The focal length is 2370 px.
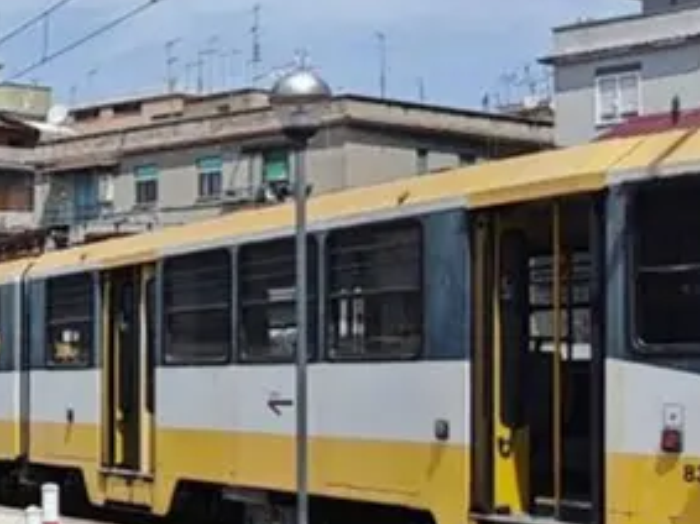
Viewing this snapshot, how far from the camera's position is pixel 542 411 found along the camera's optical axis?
48.4 ft

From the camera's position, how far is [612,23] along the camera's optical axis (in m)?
66.1

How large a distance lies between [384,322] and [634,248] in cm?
343

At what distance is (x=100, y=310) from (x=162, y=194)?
51.9m

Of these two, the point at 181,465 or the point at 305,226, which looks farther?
the point at 181,465

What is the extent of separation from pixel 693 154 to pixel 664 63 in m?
52.3

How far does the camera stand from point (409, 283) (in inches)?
633

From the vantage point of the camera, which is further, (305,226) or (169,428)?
(169,428)

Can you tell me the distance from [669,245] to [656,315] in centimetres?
39

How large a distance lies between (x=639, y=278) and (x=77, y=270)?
11.6 m

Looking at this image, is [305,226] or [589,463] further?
[305,226]

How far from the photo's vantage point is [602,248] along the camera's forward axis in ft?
44.7

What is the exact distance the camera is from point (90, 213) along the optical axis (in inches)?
3135

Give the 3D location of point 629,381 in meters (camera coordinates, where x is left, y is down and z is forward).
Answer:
(-1.56, 0.67, 13.17)

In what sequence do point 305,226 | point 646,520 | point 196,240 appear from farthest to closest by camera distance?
point 196,240 > point 305,226 > point 646,520

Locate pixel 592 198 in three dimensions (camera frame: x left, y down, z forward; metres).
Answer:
(-1.41, -0.37, 13.80)

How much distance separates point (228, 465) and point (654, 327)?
718cm

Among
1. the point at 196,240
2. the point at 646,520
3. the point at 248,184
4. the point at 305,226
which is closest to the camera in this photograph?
the point at 646,520

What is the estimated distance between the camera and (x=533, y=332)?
1486cm

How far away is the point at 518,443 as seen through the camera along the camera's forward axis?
14.9 metres

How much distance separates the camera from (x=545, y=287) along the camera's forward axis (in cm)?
1482

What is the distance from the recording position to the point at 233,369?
19.4 metres

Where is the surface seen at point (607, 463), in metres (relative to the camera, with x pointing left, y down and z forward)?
(-1.46, 1.14, 13.39)
